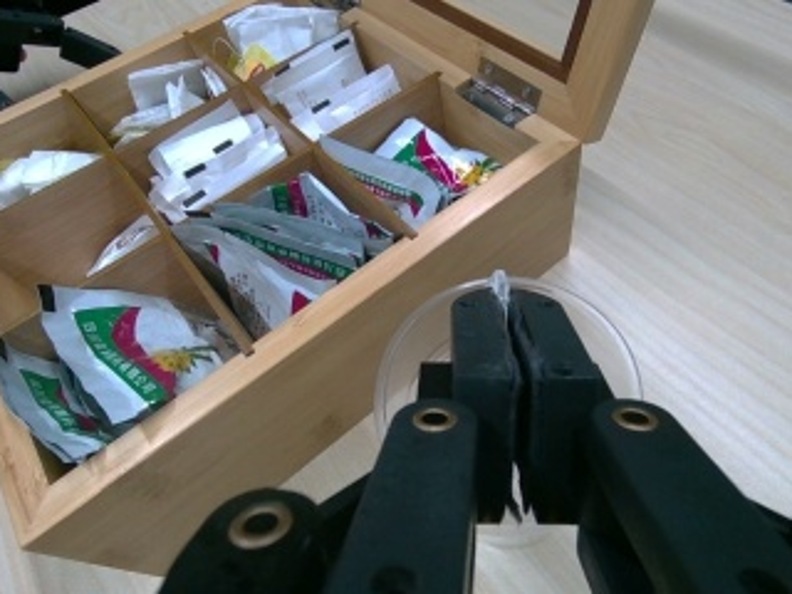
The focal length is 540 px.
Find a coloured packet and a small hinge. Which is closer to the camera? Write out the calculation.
Coloured packet: at (137, 355), depth ≈ 18.4 cm
Small hinge: at (496, 92), depth ≈ 24.1 cm
Depths: 18.4 < 24.1
Closer: coloured packet
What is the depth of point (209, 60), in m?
0.285
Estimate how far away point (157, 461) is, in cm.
16.6
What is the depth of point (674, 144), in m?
0.315
